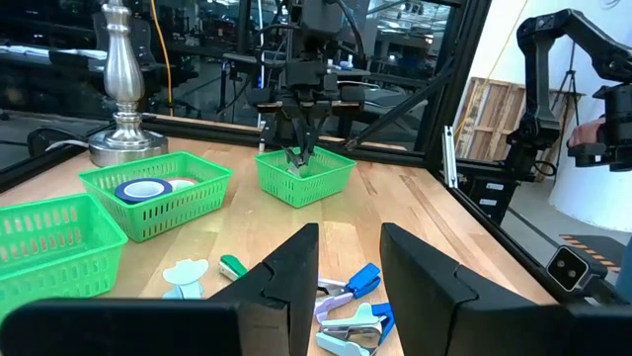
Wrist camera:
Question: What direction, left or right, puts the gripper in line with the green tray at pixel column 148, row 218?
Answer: Left.

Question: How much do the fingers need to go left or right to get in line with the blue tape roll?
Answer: Left by 23 centimeters.

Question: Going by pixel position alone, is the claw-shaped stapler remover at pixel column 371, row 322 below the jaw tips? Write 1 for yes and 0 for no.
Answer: 1.

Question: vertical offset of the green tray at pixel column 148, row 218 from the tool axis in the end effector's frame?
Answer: Down by 11 centimeters.

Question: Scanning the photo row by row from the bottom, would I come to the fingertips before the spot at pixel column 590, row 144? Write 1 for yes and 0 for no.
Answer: 1.

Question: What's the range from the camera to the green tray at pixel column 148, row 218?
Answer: About 37 centimeters.

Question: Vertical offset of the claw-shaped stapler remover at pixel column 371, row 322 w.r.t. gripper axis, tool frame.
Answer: Down by 16 centimeters.

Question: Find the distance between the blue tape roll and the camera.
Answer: About 40 centimeters.

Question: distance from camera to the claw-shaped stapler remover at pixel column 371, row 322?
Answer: About 29 centimeters.

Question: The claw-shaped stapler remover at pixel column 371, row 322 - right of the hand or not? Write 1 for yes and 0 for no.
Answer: 1

